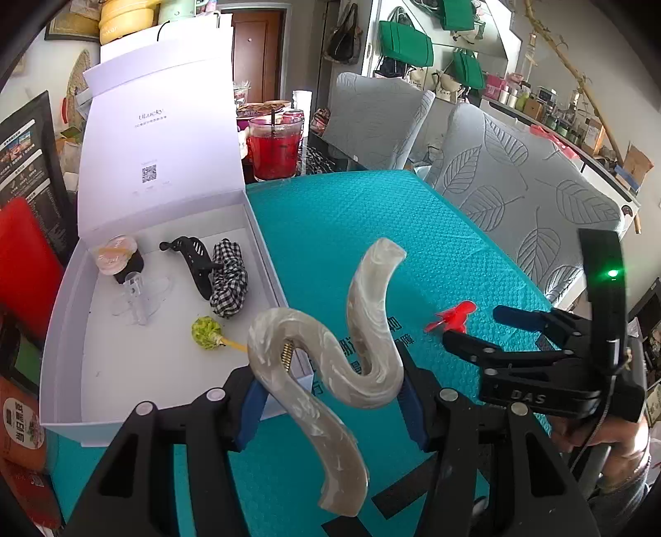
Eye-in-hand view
point-to-point distance pixel (427, 381)–the teal bubble mat at pixel (331, 215):
275 mm
nearer the camera, pixel (536, 197) or pixel (248, 212):
pixel (248, 212)
the teal bubble mat at pixel (331, 215) depth:
327 mm
pixel (457, 202) distance to camera:
476 mm
pixel (319, 123) depth estimate:
2123 mm
pixel (305, 345) depth:
96 mm
pixel (403, 399) depth estimate:
88 mm
pixel (427, 381) depth estimate:
83 mm
